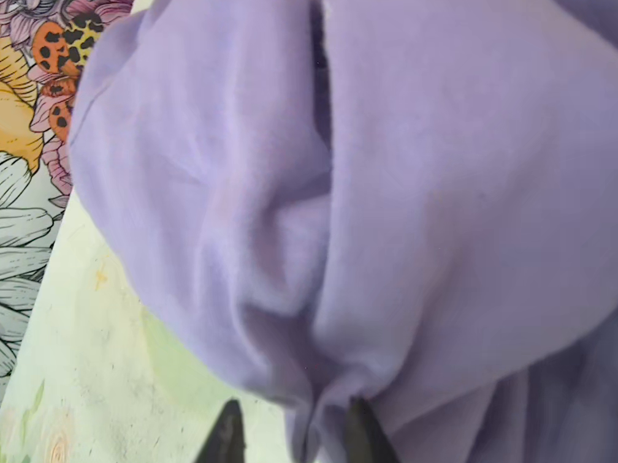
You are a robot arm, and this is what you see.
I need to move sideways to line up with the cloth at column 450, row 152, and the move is 33 mm right.
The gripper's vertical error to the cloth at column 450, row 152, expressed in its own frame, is 56 mm up.
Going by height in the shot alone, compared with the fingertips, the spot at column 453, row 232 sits higher.
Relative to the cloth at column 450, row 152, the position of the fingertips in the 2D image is lower.
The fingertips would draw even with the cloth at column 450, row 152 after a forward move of 15 mm.
